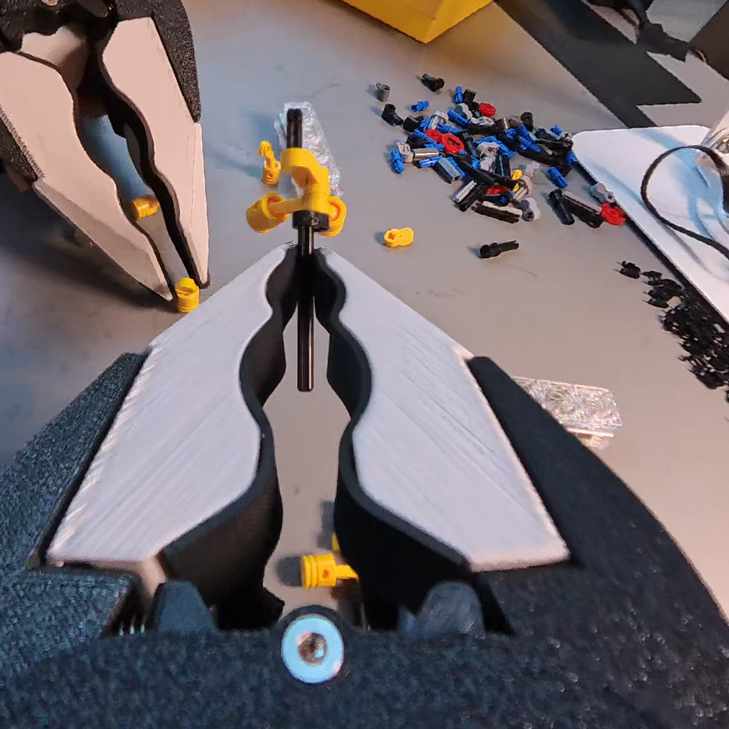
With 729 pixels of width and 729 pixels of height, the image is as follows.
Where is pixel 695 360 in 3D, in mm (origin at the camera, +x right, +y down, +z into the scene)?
(161, -5, 283)

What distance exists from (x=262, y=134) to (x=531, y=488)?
27.5 cm

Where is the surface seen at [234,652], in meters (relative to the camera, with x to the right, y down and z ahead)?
(-0.013, 0.028, 0.054)

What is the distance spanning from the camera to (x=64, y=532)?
6.6 cm

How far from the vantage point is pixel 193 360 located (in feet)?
0.305

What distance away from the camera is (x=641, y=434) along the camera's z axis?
249 mm

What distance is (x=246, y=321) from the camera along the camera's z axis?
10.2 cm

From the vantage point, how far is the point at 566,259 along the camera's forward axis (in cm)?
30.2

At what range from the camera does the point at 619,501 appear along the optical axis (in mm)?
77

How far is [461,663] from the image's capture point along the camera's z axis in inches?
2.18

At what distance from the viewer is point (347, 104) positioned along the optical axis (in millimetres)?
330

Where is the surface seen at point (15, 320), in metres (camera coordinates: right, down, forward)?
(-0.138, -0.018, 0.194)

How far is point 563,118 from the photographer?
0.388 metres
